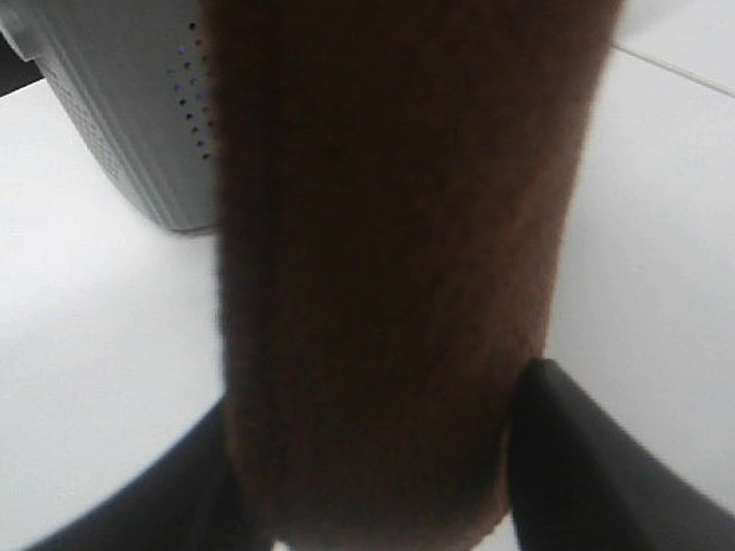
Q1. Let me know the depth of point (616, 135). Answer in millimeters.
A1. 395 millimeters.

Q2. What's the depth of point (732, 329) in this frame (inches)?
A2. 12.4 inches.

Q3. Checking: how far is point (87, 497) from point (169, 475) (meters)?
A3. 0.279 meters.

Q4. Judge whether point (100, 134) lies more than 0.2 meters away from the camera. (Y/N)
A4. Y.

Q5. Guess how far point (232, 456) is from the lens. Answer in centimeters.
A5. 8.8 centimeters.

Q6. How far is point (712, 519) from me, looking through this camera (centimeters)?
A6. 7.5 centimeters.

